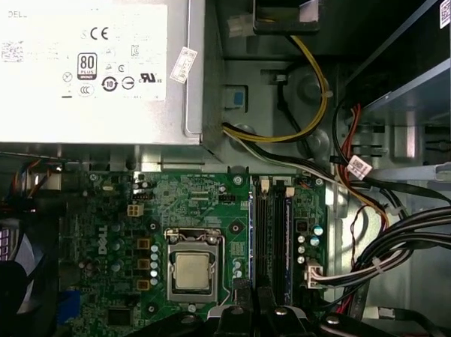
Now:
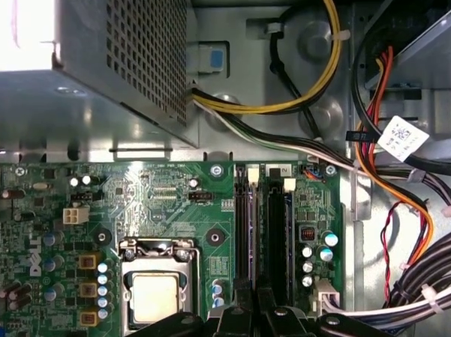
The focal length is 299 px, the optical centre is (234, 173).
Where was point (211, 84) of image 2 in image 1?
[233, 117]
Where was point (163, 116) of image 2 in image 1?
[215, 148]
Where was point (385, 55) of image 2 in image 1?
[355, 108]
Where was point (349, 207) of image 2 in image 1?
[332, 208]
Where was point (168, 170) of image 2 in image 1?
[202, 179]
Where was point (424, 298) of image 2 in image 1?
[373, 265]
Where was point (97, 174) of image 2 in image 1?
[150, 181]
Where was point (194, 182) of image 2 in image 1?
[223, 188]
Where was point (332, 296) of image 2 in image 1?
[317, 268]
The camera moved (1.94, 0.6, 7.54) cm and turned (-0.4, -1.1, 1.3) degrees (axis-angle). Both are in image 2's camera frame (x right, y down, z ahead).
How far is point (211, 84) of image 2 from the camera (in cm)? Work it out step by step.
Same point in image 1: (233, 117)
Lens distortion: small
With the camera's turn undone = (233, 117) rotated by (0.4, 1.1, -1.3) degrees = (237, 115)
Parallax in y = 115 - 84 = 31 px
Pixels from centre = 115 - 173 = -58 px
Depth = (focal length * move down - pixels from centre * move ahead) / parallax = (299 * 0.6 - (-58) * 7.54) / 31 = (179.4 - (-437.32)) / 31 = 616.72 / 31 = 19.9 cm
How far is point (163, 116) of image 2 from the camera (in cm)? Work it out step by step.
Same point in image 1: (215, 148)
Lens distortion: small
With the camera's turn undone = (215, 148) rotated by (0.4, 1.1, -1.3) degrees = (220, 146)
Parallax in x = 220 - 163 = 57 px
Pixels from centre = 220 - 234 = -14 px
Depth = (focal length * move right - pixels from centre * move ahead) / parallax = (299 * 1.94 - (-14) * 7.54) / 57 = (580.06 - (-105.56)) / 57 = 685.62 / 57 = 12.0 cm
